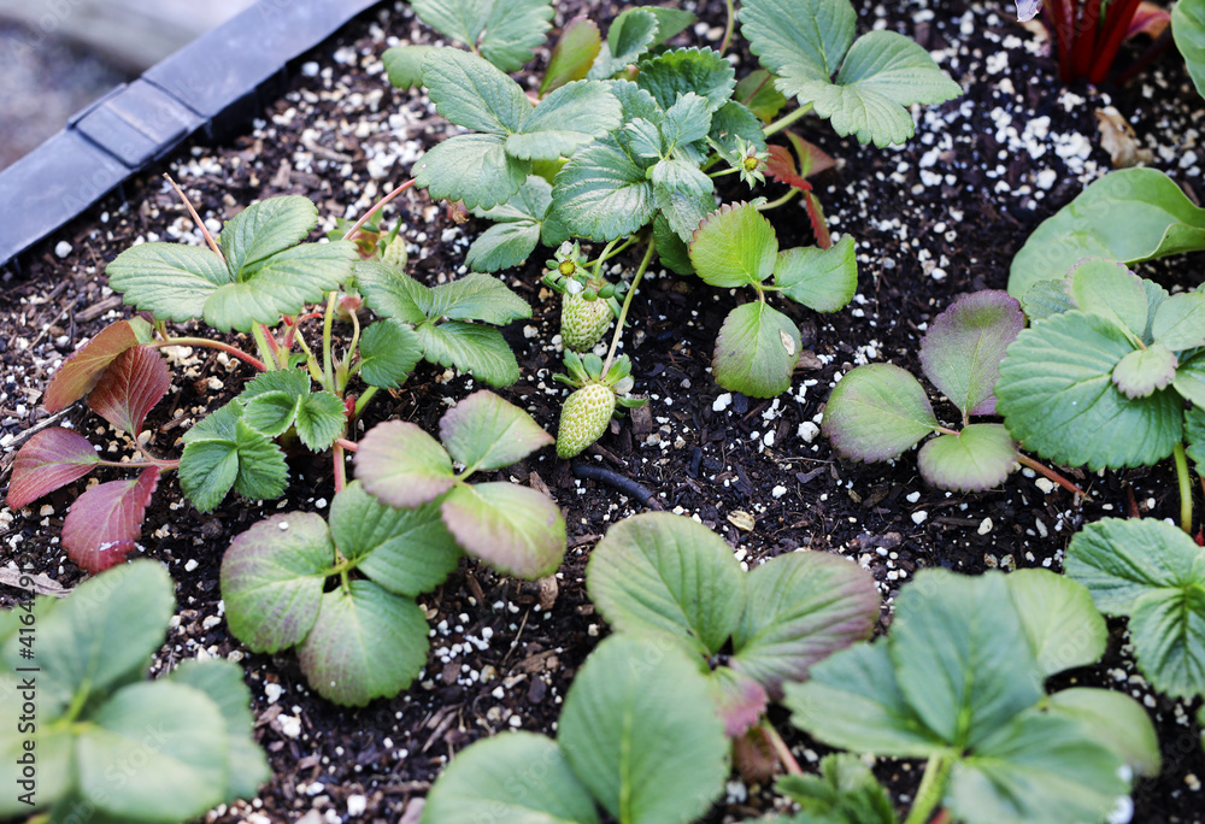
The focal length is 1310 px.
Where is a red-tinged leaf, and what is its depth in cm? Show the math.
Location: (93, 362)
Opposite edges: (45, 405), (142, 319)
Span in pixels = √((142 − 45)² + (405 − 319)²) = 130 px
Physical span ≈ 4.0 cm
Depth = focal length × physical span / span in pixels = 1310 × 4.0 / 130 = 40.3 cm
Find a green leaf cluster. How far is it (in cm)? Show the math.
Location: (730, 607)
Opposite edges: (588, 564), (868, 636)
Span in pixels = √((868 − 588)² + (636 − 564)²) = 289 px
Physical span ≈ 7.9 cm
Depth = focal length × physical span / span in pixels = 1310 × 7.9 / 289 = 35.8 cm
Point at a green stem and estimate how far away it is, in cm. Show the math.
Location: (628, 305)
Opposite edges: (603, 374), (652, 240)
Span in pixels = √((652 − 603)² + (374 − 240)²) = 143 px
Physical span ≈ 4.6 cm
Depth = focal length × physical span / span in pixels = 1310 × 4.6 / 143 = 42.1 cm
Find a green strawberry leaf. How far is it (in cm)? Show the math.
Location: (1082, 398)
Opposite edges: (1010, 347), (1169, 453)
Span in pixels = √((1169 − 1010)² + (453 − 347)²) = 191 px
Physical span ≈ 5.5 cm
Depth = focal length × physical span / span in pixels = 1310 × 5.5 / 191 = 37.7 cm
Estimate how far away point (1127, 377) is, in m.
0.374
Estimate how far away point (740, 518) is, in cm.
40.9
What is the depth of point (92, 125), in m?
0.484
